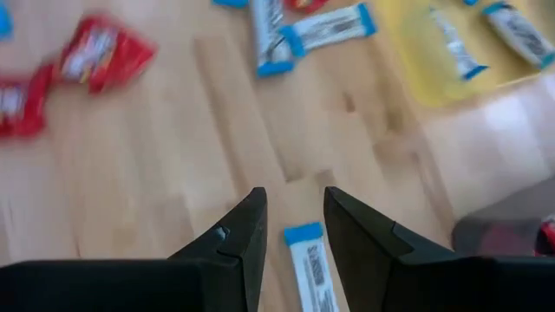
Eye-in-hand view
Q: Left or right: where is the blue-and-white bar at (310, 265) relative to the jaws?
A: right
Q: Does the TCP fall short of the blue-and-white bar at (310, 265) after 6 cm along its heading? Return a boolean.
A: true
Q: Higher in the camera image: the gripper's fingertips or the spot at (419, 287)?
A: the gripper's fingertips
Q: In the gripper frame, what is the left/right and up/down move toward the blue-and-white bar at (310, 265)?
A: 1.8 cm right / 11.1 cm down
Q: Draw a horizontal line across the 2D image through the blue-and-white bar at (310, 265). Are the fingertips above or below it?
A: above
